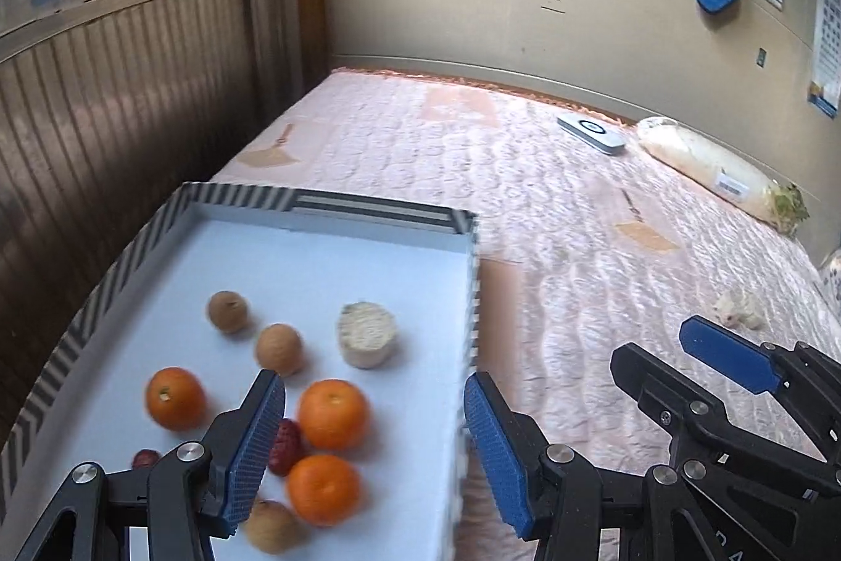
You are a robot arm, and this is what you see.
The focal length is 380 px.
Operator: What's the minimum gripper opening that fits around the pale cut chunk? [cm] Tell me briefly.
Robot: Best guess: 3.2 centimetres.
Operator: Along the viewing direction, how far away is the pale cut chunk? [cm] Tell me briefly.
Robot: The pale cut chunk sits about 19.7 centimetres away.
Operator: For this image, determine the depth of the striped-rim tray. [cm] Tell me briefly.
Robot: Estimated at 18.6 centimetres.
